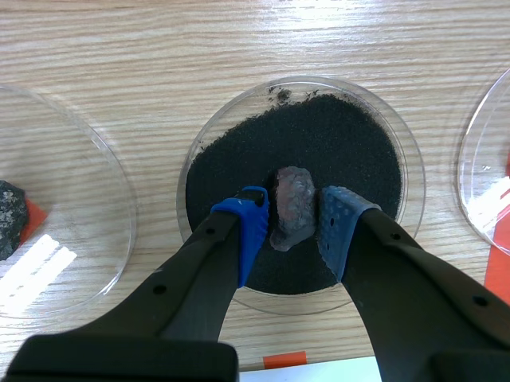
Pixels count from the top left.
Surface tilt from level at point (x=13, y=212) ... 82 degrees
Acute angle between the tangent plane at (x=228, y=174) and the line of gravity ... 87 degrees
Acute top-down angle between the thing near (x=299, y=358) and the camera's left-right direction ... 4 degrees
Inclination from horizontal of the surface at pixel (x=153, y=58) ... 0 degrees
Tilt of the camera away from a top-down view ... 15 degrees
